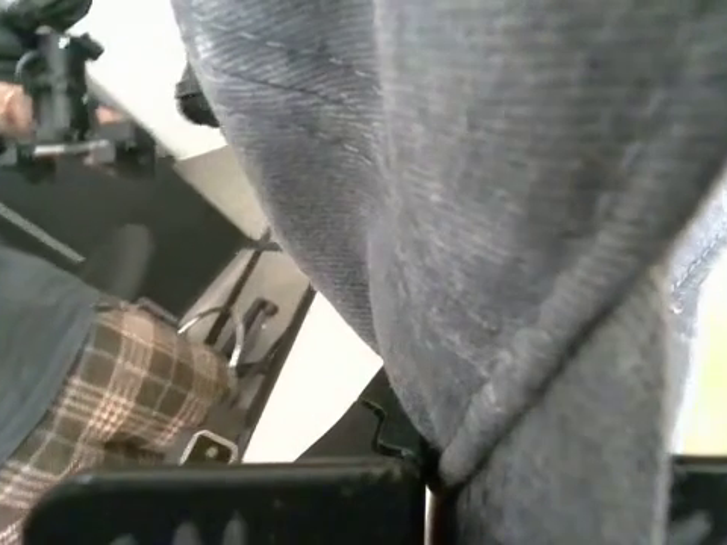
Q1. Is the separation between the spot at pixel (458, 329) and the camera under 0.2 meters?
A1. Yes.

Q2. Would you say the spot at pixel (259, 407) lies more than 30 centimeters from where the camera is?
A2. Yes.

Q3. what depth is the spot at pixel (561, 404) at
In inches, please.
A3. About 2.1 inches.

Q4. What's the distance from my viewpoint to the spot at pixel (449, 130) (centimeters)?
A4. About 6.0 centimeters.

